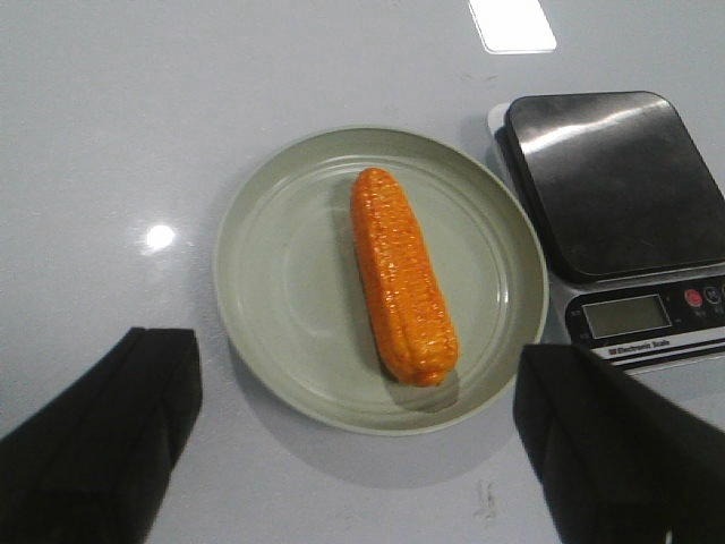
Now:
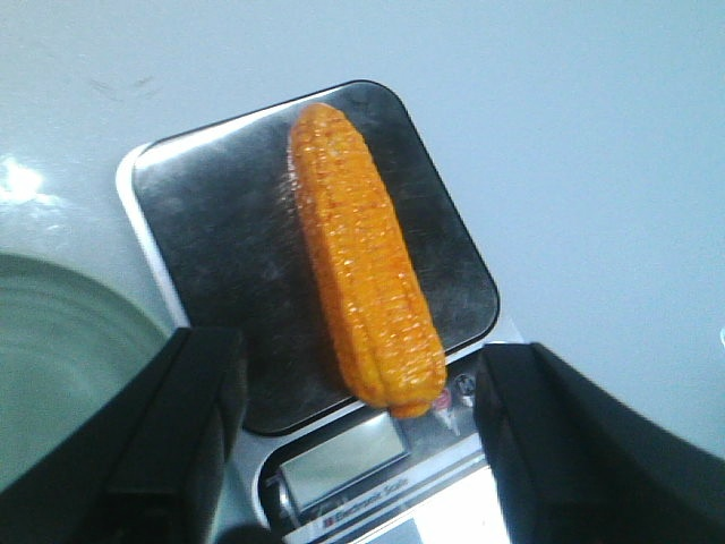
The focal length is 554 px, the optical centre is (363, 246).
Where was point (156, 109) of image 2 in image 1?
[492, 92]
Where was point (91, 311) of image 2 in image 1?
[457, 189]
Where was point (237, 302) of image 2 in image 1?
[564, 193]
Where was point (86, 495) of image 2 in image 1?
on the gripper
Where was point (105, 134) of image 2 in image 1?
[461, 100]
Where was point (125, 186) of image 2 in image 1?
[495, 117]
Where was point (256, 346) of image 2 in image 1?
[576, 222]
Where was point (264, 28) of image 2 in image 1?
[562, 60]
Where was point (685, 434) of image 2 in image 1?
out of view
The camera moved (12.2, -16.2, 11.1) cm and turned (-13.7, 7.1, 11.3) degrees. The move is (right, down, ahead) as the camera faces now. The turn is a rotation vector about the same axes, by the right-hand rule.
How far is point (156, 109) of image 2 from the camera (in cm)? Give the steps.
Same point in image 1: (492, 92)
Lens distortion: small
Without the rotation = (492, 92) rotated by (13.7, -7.1, -11.3) degrees = (382, -77)
Parallax in x = 382 - 156 = 226 px
Pixels from centre = 382 - 363 = 19 px
Depth = (focal length * move right - pixels from centre * move ahead) / parallax = (554 * 12.2 - 19 * 11.1) / 226 = (6758.8 - 210.9) / 226 = 6547.9 / 226 = 29.0 cm
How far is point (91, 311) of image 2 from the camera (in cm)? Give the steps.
Same point in image 1: (457, 189)
Lens distortion: small
Without the rotation = (457, 189) rotated by (13.7, -7.1, -11.3) degrees = (364, 40)
Parallax in x = 364 - 91 = 273 px
Pixels from centre = 364 - 363 = 1 px
Depth = (focal length * move right - pixels from centre * move ahead) / parallax = (554 * 12.2 - 1 * 11.1) / 273 = (6758.8 - 11.1) / 273 = 6747.7 / 273 = 24.7 cm
